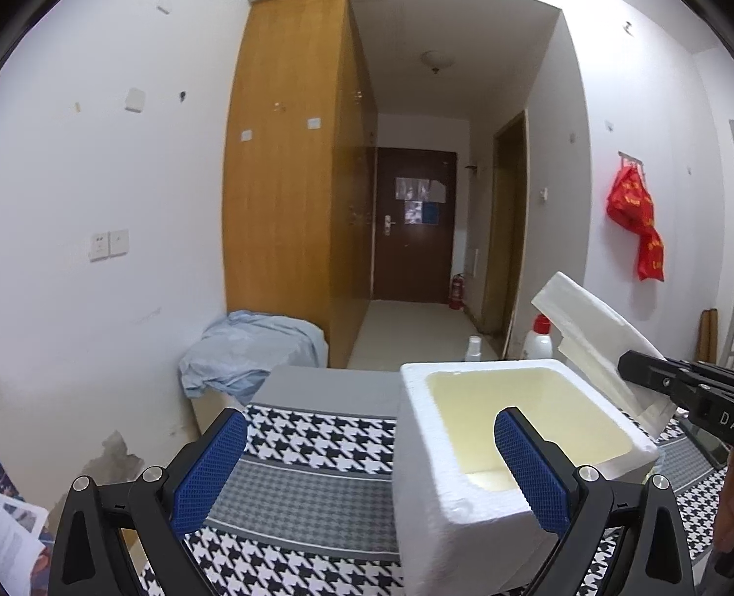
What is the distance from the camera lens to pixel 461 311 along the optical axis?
366.0cm

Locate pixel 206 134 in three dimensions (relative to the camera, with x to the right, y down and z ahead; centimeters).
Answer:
(-76.1, -79.9, 113.0)

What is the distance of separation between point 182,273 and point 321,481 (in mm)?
1151

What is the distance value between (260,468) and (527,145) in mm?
2370

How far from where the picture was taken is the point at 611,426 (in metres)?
0.162

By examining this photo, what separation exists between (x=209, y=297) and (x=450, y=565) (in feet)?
4.940

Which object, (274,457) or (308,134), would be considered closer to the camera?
(274,457)

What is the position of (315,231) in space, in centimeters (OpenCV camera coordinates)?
(-24.6, -31.8, 139.5)

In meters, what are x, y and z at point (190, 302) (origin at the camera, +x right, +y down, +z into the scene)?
(-0.799, 0.006, 1.192)

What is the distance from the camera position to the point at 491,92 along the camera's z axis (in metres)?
2.360

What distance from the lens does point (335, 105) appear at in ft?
4.040

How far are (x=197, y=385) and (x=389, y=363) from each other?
1.505 meters

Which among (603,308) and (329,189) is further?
(329,189)

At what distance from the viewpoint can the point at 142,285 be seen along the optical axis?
87.9 cm

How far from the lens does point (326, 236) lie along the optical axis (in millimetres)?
1395

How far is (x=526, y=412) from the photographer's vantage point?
0.269 metres

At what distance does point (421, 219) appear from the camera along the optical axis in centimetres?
375.8

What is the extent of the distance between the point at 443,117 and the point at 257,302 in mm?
3476

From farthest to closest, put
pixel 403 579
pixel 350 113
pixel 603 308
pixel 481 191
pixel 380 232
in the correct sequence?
1. pixel 380 232
2. pixel 481 191
3. pixel 350 113
4. pixel 403 579
5. pixel 603 308

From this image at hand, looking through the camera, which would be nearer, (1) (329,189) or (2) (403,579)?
(2) (403,579)

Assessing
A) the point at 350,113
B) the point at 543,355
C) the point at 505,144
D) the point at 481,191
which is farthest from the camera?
the point at 481,191

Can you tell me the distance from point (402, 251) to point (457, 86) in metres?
2.193

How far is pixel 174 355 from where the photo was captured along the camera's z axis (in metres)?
1.072
